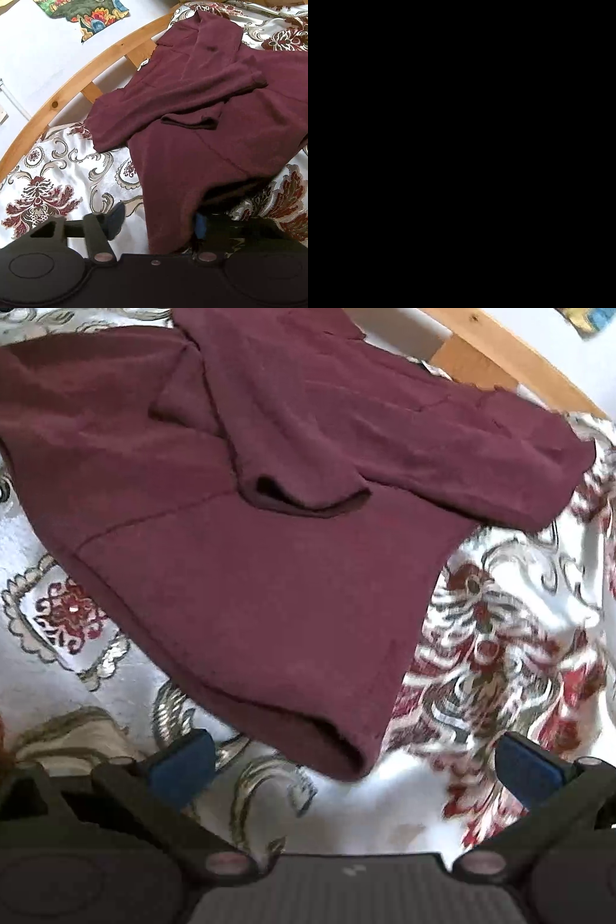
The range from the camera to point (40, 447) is 7.2in.
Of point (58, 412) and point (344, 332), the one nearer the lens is point (58, 412).
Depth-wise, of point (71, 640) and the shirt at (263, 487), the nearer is point (71, 640).
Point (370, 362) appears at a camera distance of 15.7in.
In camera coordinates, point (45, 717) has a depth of 5.2in.
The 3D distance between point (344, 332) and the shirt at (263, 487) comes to 14.4in.
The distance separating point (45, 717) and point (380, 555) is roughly 7.7in.
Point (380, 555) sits 10.0in from the camera.
